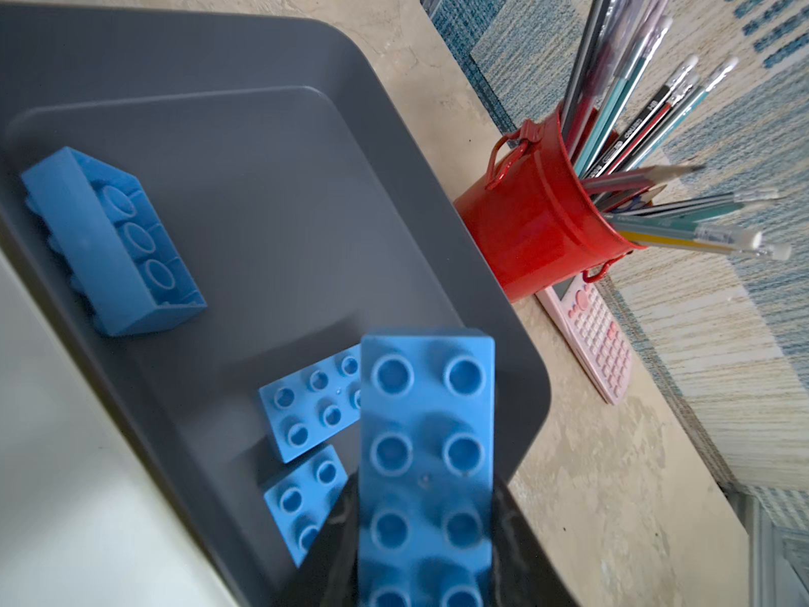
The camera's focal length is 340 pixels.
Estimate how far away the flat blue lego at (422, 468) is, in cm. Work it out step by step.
Physical size ≈ 3.2 cm
Edge pixels: (359, 468), (493, 469)
Apparent size = √((493 − 359)² + (469 − 468)²) = 134 px
Distance from the camera = focal length × physical size / apparent size = 340 × 3.2 / 134 = 8.1 cm
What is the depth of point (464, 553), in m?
0.080
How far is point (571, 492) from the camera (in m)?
0.262
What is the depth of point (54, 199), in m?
0.119
